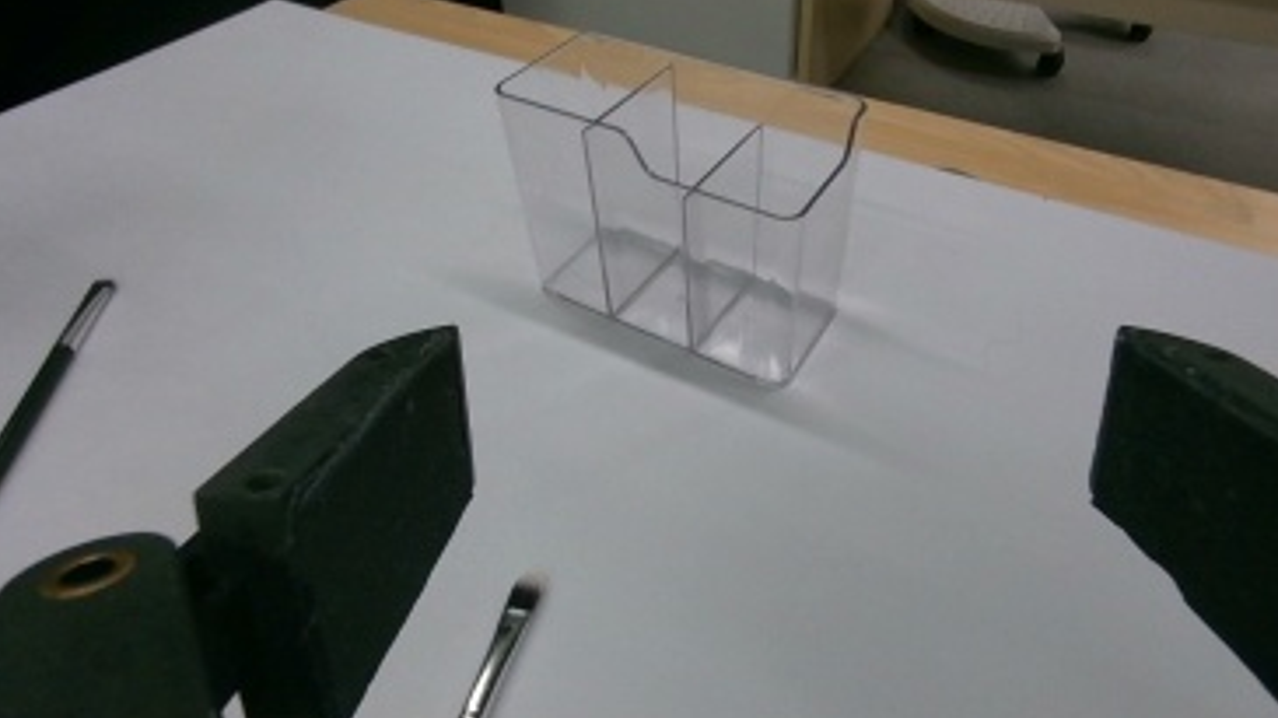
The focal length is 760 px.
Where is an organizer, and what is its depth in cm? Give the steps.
Position in the image: (684, 159)
Opposite edges: (514, 167), (841, 247)
Span in pixels = √((841 − 514)² + (247 − 167)²) = 337 px
True span ≈ 13.2 cm
Distance = focal length × true span / span in pixels = 760 × 13.2 / 337 = 29.8 cm
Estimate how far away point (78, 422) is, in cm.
29.9
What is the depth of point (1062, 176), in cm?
44.7
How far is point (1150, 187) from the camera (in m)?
0.438
